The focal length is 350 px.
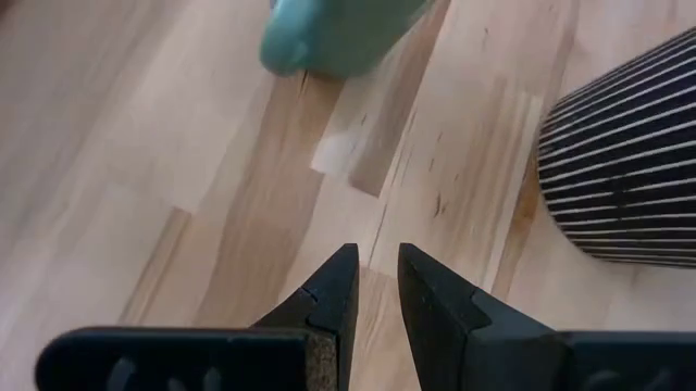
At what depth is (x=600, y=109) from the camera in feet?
0.643

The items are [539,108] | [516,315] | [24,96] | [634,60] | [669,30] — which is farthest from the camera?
[669,30]

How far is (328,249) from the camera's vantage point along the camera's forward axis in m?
0.196

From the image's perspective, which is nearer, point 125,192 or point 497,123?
point 125,192

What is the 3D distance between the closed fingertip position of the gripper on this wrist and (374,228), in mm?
94

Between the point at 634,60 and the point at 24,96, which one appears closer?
the point at 24,96

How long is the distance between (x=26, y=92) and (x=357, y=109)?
0.167 m

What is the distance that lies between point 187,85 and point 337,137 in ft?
0.282

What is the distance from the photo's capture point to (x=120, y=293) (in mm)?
169

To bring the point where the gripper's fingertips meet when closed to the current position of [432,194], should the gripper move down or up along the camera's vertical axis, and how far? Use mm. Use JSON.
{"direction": "up", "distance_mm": 22}

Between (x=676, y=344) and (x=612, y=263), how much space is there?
0.256 m

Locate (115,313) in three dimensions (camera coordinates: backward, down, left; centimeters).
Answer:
(-16.7, 5.5, 11.3)

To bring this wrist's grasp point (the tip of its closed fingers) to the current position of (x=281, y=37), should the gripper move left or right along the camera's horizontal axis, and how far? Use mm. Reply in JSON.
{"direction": "left", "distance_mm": 35}

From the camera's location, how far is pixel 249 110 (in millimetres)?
195

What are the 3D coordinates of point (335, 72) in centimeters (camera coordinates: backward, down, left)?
(-19.8, -7.1, 0.8)

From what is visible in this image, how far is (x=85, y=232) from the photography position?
6.63 inches

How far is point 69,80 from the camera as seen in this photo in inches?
6.88

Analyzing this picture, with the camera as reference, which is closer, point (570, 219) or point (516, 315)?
point (516, 315)

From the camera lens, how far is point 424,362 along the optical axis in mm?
82

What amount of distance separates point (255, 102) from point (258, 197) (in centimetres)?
5.3

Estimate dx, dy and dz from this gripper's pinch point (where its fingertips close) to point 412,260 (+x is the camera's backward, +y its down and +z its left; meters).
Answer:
(0.019, -0.003, -0.006)

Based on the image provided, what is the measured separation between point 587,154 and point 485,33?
10.7cm

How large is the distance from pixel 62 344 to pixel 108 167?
0.564ft

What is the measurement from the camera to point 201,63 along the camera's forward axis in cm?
19.2

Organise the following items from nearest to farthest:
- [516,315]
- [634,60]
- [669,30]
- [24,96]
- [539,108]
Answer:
[516,315], [24,96], [634,60], [539,108], [669,30]

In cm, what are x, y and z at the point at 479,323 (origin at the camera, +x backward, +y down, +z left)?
(-6.1, 2.2, -2.2)

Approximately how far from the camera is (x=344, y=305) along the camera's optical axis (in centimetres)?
6.6
